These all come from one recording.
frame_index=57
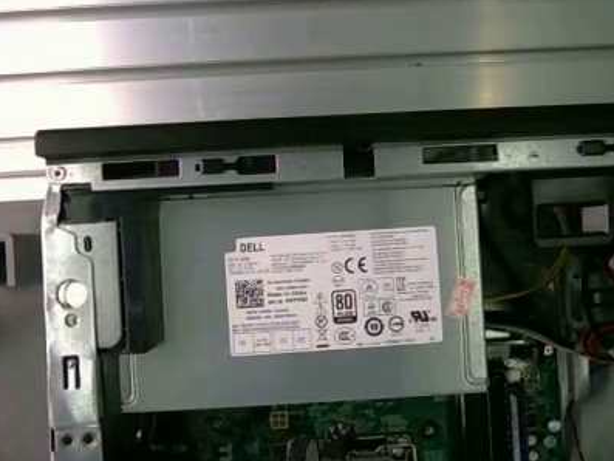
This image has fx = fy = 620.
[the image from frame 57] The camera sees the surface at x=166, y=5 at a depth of 14.9 inches.
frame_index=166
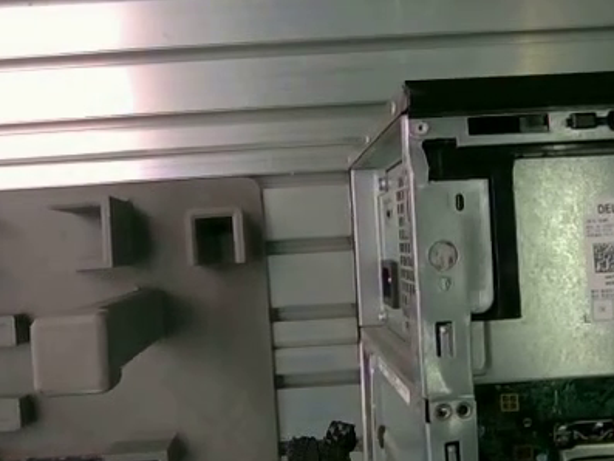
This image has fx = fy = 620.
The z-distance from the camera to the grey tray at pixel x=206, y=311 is 14.0 inches.
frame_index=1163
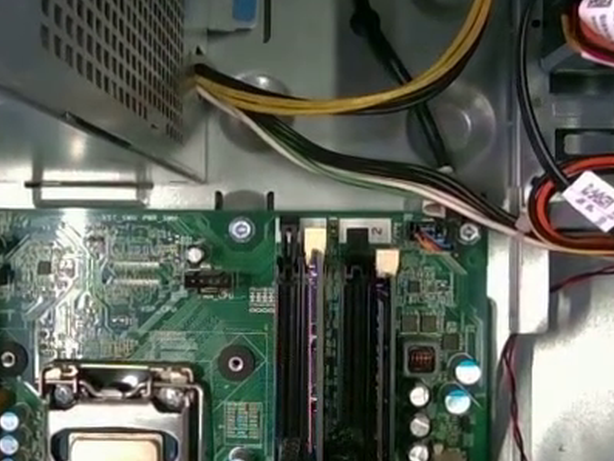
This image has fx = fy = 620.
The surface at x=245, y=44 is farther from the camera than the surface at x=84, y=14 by 4.7 inches.
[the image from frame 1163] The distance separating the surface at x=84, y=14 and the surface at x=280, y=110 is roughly 3.5 inches.
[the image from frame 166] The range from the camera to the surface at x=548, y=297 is 8.3 inches.
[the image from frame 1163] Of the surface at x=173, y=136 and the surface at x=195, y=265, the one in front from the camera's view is the surface at x=173, y=136.
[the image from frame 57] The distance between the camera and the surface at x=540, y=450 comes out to 14.4 inches.
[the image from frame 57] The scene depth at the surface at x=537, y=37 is 15.5 inches.
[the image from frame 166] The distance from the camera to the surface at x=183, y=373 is 14.0 inches.
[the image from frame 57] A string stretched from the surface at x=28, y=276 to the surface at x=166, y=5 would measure 7.3 inches.
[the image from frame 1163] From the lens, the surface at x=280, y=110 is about 6.9 inches away.
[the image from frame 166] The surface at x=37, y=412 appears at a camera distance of 13.8 inches.
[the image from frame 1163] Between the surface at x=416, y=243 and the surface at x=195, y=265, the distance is 2.8 inches.
